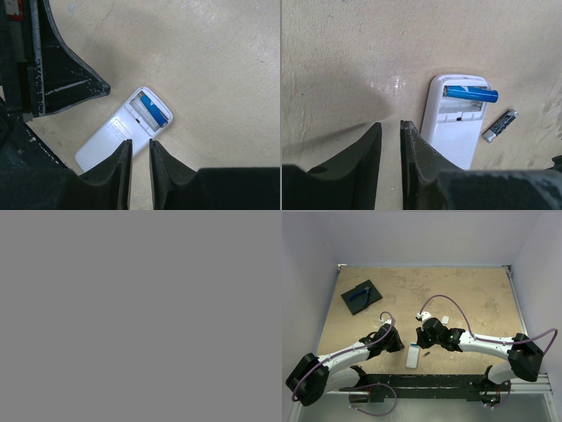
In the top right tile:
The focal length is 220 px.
- Determine how far the end effector tips are from the dark grey battery at (499,126). No need to be exact.
- 0.12 meters
- What distance along the pointing axis separates the jaws from the blue battery at (471,94)? No need to be exact.
- 0.03 meters
- Is the blue battery at (471,94) to your left, gripper-wise?
- Nope
